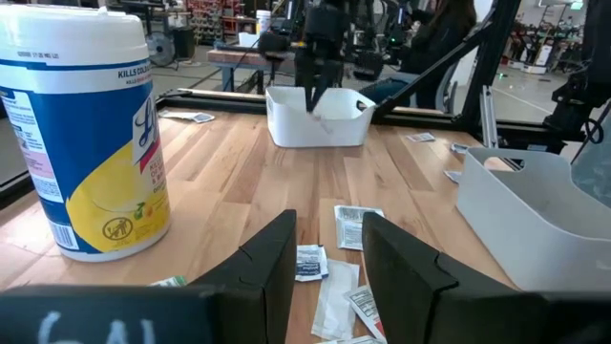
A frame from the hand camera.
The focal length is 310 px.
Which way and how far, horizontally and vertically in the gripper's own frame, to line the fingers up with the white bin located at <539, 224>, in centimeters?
It's 19.4 centimeters right and 7.8 centimeters down.
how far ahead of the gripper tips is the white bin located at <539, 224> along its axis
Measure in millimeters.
144 millimeters along the approach axis.
